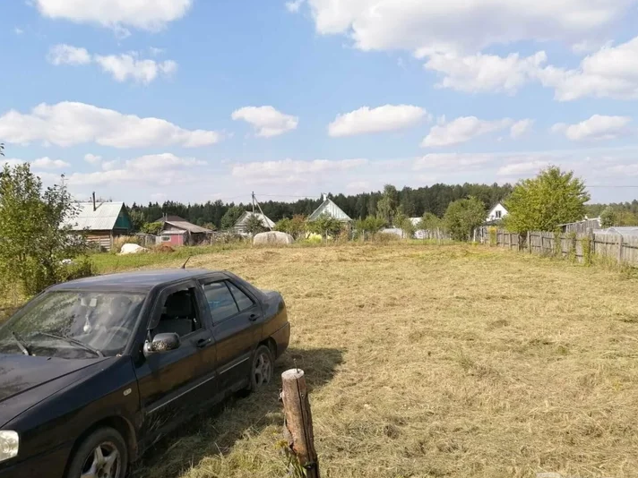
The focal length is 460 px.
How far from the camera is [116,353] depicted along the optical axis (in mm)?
3559

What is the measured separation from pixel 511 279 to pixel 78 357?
14.1m

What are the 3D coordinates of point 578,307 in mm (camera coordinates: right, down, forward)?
(5591, 1481, 9956)

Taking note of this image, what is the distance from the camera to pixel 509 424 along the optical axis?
4.34m

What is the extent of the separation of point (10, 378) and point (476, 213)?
5266cm

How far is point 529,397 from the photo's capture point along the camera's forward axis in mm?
5026

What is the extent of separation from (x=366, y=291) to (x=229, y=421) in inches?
362

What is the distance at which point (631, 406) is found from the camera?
4.63 meters

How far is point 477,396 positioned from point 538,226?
83.5 feet

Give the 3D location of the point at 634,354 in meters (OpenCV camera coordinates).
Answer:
(4.40, 1.62, 6.43)

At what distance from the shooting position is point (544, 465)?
11.7 feet

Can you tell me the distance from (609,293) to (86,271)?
1503 centimetres

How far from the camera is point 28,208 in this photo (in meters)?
11.8

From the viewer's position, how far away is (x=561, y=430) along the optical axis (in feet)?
13.6

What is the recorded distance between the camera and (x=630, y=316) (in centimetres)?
883

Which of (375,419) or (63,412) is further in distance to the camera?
(375,419)

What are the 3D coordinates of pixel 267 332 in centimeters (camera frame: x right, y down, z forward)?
(-62, 113, 558)

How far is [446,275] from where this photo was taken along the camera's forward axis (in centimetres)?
1670

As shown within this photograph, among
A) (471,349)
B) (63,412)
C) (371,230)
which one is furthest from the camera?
(371,230)

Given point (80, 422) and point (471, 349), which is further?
point (471, 349)

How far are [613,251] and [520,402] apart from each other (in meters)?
16.2

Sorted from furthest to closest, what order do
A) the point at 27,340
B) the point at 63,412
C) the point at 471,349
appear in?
1. the point at 471,349
2. the point at 27,340
3. the point at 63,412

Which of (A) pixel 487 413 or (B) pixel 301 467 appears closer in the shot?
(B) pixel 301 467
